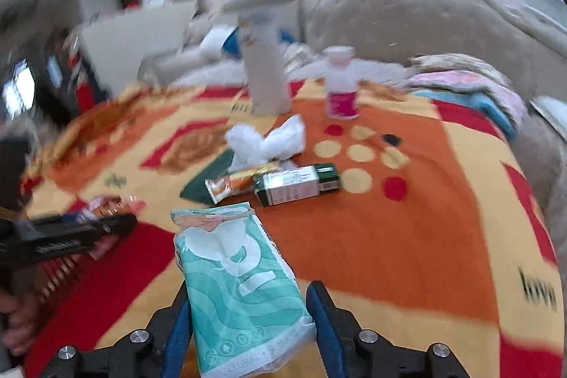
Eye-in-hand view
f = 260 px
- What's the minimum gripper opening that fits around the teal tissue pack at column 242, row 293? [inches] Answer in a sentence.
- From the image, the width of the teal tissue pack at column 242, row 293 is estimated at 1.9 inches.
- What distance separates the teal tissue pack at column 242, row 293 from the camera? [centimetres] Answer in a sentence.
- The range from the camera to the teal tissue pack at column 242, row 293 is 10.5 centimetres.
